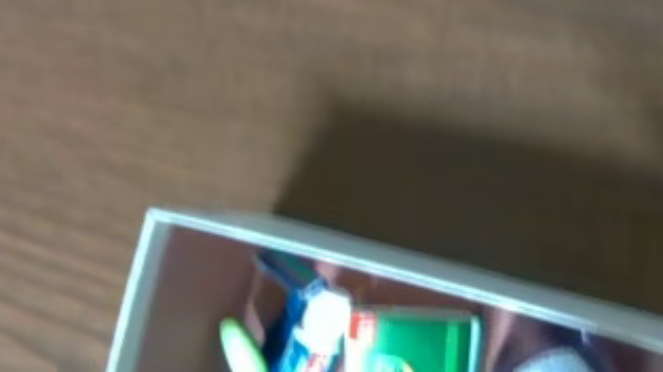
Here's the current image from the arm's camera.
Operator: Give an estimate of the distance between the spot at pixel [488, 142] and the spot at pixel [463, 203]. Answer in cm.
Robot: 2.9 centimeters
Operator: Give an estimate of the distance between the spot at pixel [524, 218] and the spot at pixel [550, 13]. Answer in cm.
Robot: 9.0 centimeters
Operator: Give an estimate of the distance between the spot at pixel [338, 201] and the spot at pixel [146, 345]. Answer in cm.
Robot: 10.4 centimeters
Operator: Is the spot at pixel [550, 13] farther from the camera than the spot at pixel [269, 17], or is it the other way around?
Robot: the spot at pixel [269, 17]
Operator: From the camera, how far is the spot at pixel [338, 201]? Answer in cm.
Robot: 31.5 centimeters
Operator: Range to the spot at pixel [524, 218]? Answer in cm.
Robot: 28.6 centimeters
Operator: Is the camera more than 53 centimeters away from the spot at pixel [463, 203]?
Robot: no
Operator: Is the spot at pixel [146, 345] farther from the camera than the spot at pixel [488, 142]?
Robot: no
